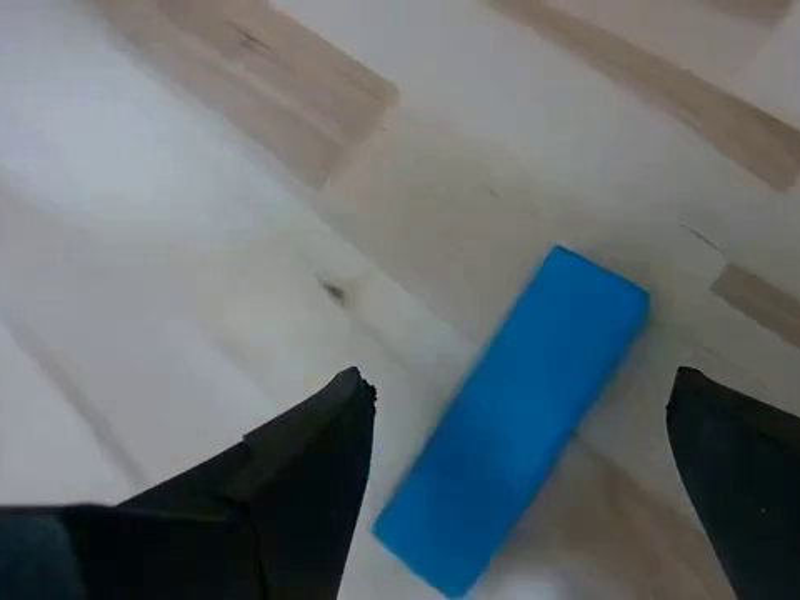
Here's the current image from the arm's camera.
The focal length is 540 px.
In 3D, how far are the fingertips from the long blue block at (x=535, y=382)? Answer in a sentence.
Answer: Measured from the fingertips, the long blue block is 0.6 centimetres away.
